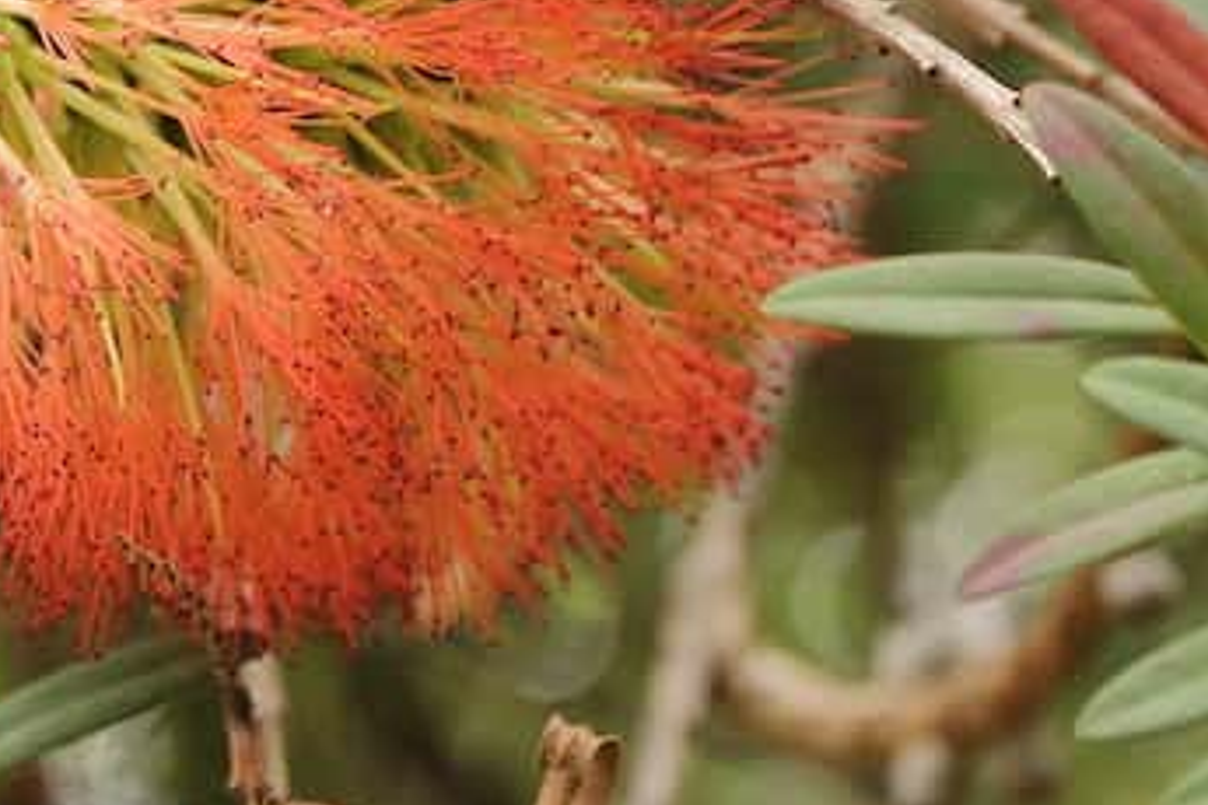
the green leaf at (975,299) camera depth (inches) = 11.4
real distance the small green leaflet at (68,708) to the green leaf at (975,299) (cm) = 6.8
